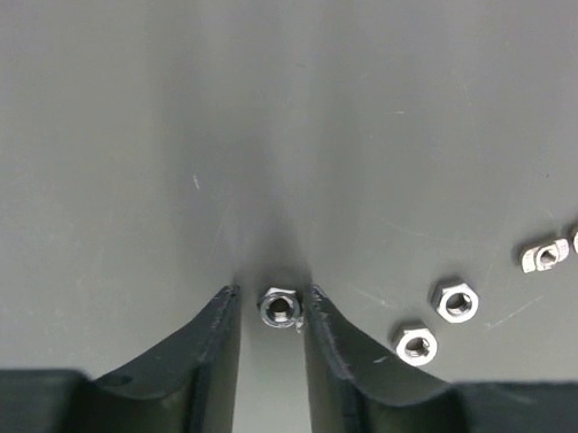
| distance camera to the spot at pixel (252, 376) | 156mm |
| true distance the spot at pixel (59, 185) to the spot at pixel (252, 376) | 91mm |
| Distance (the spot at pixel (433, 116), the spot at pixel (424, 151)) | 10mm |
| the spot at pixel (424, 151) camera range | 140mm |
